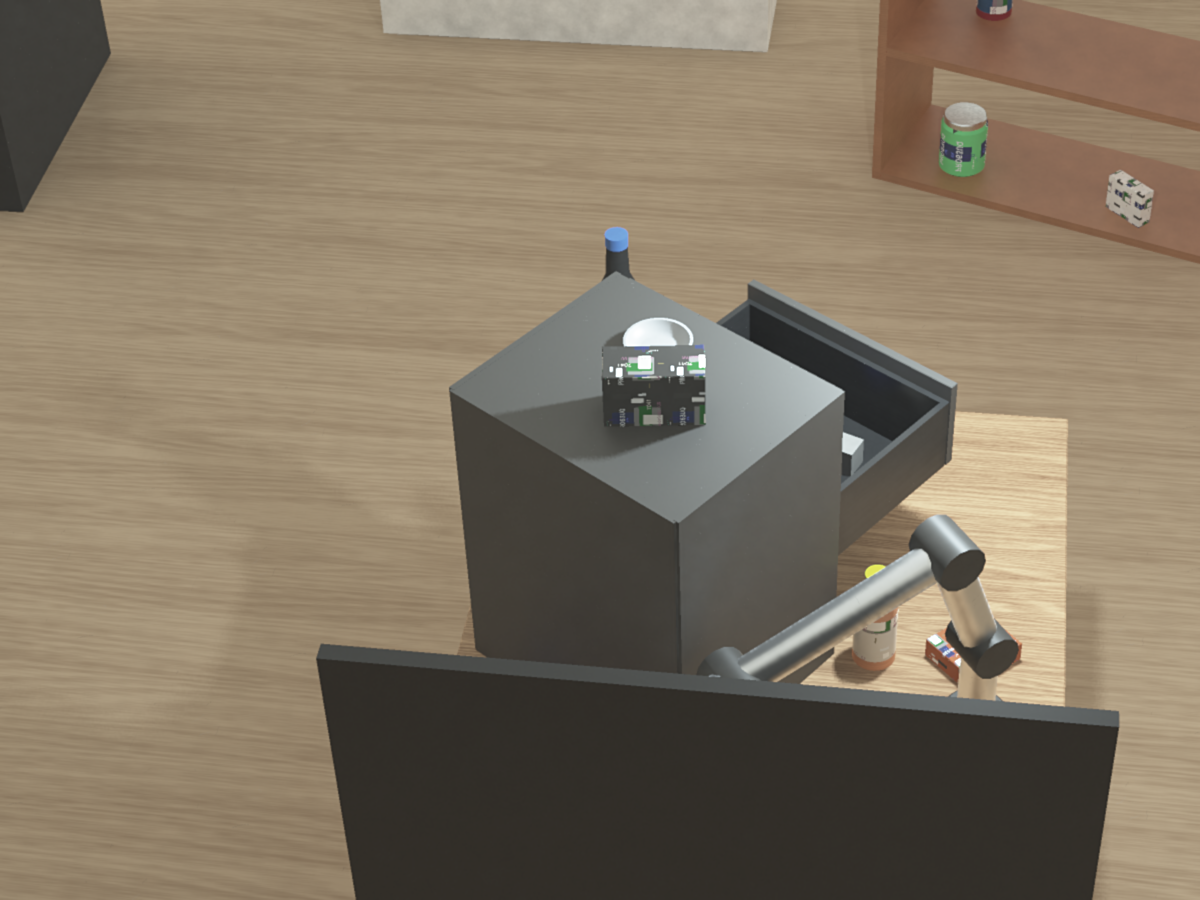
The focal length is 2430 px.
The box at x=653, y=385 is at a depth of 2.63 m.
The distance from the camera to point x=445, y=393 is 4.33 m.
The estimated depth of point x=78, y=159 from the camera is 4.93 m.
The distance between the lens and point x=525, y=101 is 5.03 m.
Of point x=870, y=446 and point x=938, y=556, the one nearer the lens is point x=938, y=556.
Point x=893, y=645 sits 2.94 m from the camera.
